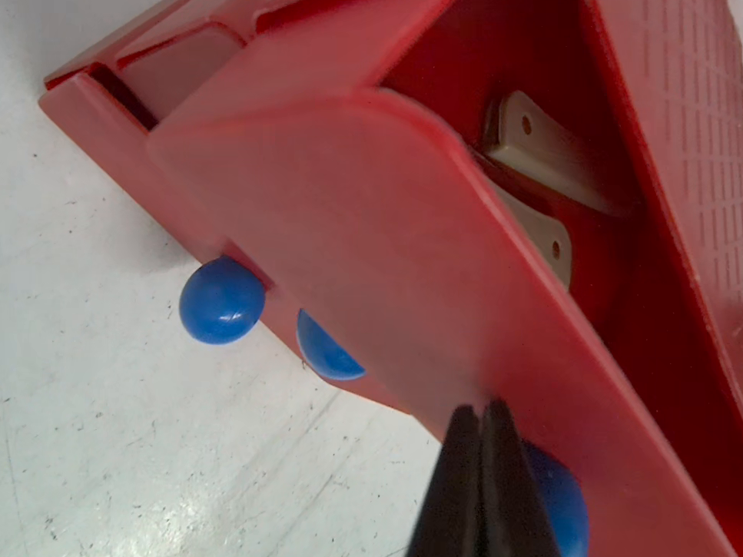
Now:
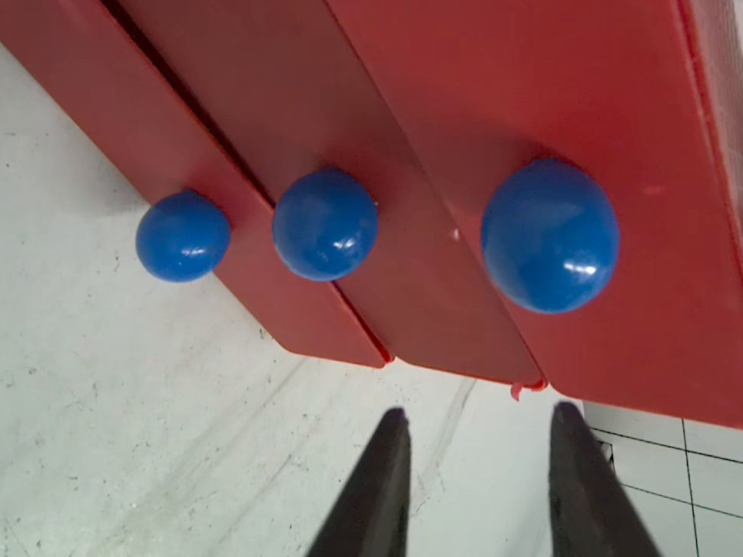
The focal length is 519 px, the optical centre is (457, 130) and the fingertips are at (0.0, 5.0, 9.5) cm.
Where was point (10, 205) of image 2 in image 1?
[73, 268]
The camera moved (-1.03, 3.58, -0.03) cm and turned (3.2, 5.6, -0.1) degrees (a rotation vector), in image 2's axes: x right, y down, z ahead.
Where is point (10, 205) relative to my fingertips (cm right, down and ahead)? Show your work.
Match in image 1: (73, 268)
Lens distortion: small
Corrected for the turn = (73, 268) rotated by (-3.2, -5.6, 0.1) degrees = (-20, 312)
Shift in y = 312 − 205 = 107 px
Pixels from centre = 312 − 130 = 182 px
Depth = (focal length × move down − pixels from centre × move ahead) / shift = (519 × 3.58 − 182 × (-0.03)) / 107 = (1858.02 − (-5.46)) / 107 = 1863.48 / 107 = 17.4 cm
Right of the camera ≈ -15.1 cm
Down from the camera ≈ 2.4 cm
Offset = (right, down, depth) − fingertips = (-15.1, 2.4, 17.4) − (0.0, 5.0, 9.5) = (-15.1, -2.6, 7.9) cm
Would closing now pinch that exact spot? no
